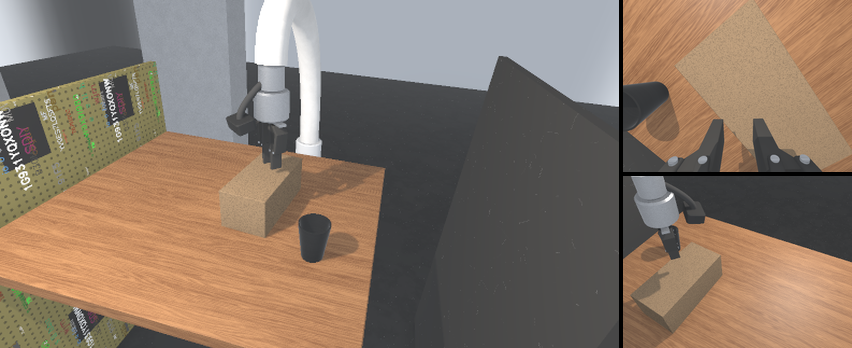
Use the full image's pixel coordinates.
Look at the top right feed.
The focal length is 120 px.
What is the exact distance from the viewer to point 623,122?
0.608ft

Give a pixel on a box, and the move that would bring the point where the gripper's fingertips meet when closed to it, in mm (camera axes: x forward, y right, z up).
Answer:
(762, 88), offset (31, 28, 37)

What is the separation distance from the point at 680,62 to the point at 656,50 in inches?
5.30

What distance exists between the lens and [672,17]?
0.21 meters

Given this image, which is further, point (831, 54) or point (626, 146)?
point (626, 146)

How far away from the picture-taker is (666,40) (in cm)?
22.1

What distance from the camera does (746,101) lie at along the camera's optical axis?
0.470 feet

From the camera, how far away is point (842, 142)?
0.15 m

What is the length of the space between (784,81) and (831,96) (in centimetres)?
16.9

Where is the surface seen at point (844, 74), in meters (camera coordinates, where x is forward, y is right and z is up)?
(0.226, 0.201, 0.021)

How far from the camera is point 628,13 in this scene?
0.21 m

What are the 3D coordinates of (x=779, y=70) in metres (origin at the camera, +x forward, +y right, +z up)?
(0.133, 0.046, 0.017)

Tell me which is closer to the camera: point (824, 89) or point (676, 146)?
point (824, 89)

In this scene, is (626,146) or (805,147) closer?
(805,147)

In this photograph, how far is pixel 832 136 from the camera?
151 millimetres

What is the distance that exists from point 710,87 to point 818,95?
217 mm

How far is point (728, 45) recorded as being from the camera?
129 millimetres

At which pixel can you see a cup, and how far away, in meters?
(644,101), 0.174 meters

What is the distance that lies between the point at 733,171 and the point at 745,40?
30.1 cm
